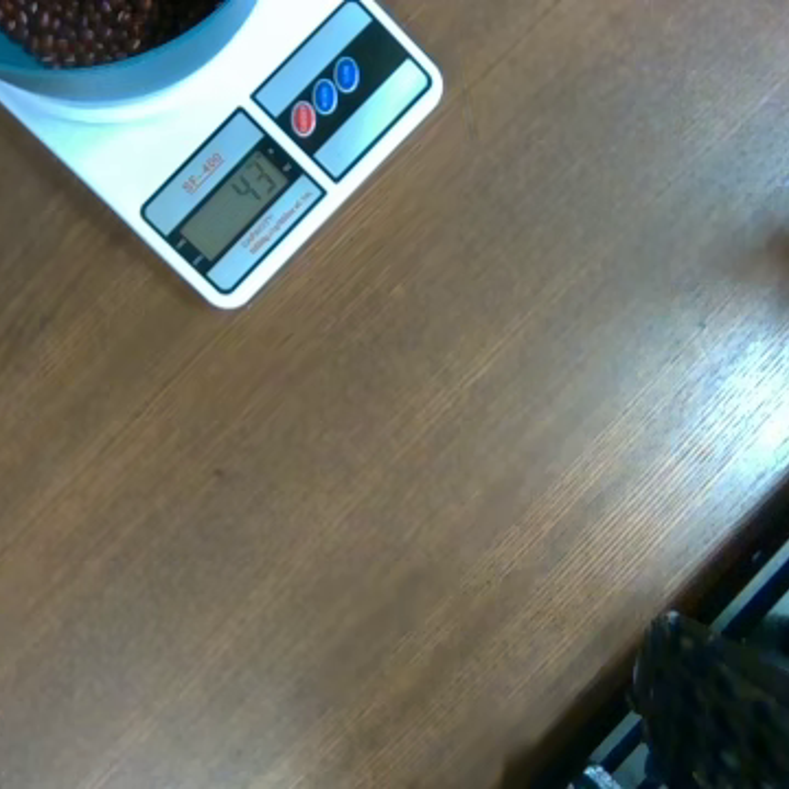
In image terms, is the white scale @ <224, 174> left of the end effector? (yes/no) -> Yes.
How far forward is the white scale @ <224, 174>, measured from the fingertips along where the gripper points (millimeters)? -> 266 millimeters in the pointing direction.
